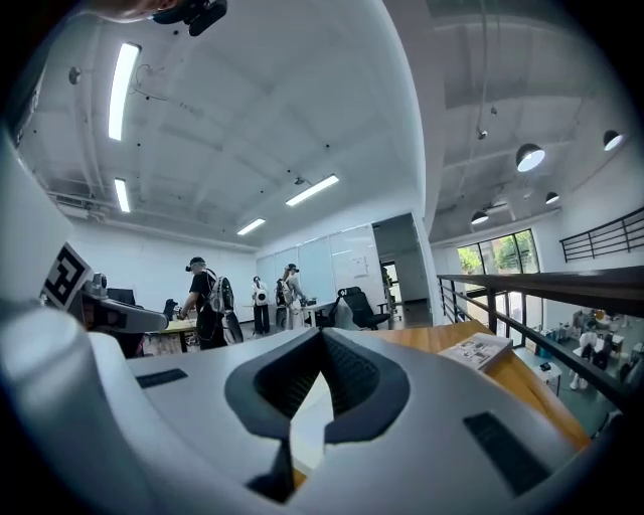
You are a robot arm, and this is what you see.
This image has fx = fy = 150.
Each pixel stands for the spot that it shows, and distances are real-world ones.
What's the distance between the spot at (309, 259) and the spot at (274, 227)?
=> 195.8 cm
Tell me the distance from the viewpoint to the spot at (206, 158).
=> 230.3 cm
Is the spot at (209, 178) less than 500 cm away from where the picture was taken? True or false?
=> true
